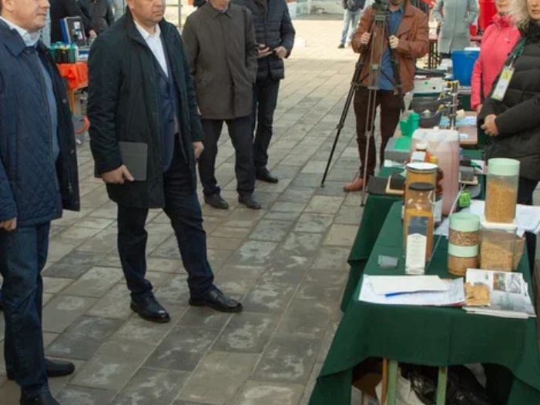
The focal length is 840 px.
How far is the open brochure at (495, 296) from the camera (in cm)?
281.2
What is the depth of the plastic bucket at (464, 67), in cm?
820.3
